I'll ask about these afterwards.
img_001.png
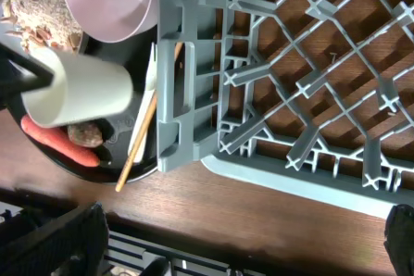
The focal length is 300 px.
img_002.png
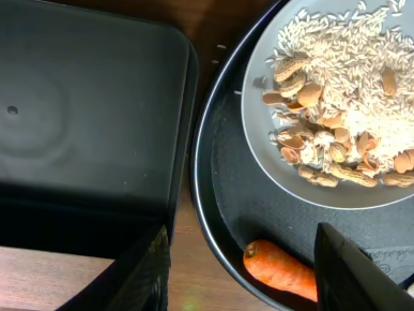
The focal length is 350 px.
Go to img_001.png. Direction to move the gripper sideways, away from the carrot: right.
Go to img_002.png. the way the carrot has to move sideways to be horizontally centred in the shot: left.
